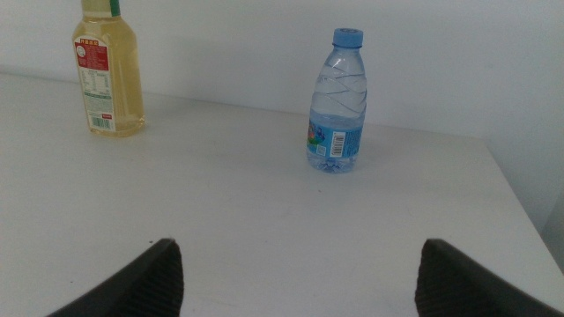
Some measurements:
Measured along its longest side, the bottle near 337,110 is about 17 cm.
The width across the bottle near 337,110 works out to 6 cm.
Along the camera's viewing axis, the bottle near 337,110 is 45 cm out.
